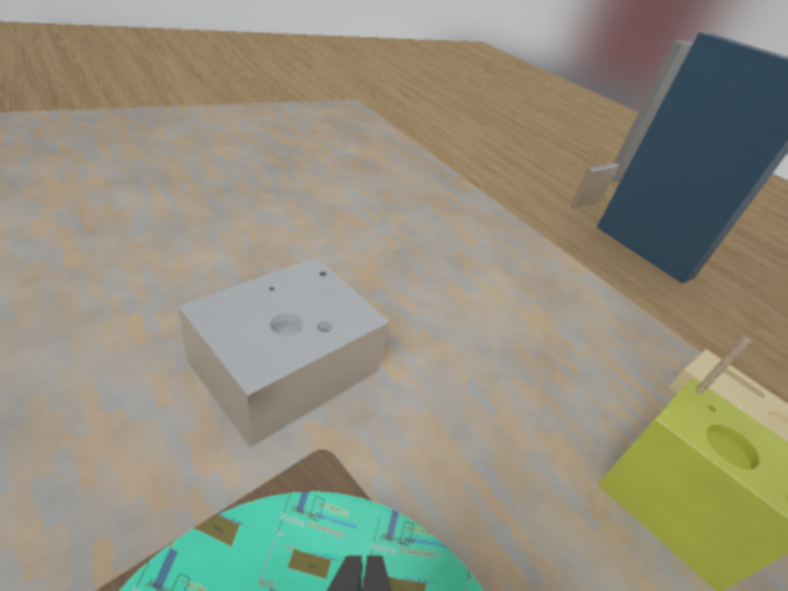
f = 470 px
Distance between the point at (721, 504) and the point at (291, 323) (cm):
28
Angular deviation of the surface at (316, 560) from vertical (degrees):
90
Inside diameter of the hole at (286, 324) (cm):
2
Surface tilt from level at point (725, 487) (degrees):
90
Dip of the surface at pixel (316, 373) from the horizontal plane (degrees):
90
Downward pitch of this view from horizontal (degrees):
39
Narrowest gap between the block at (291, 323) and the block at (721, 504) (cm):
18
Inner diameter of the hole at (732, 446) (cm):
3
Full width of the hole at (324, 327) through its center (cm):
1
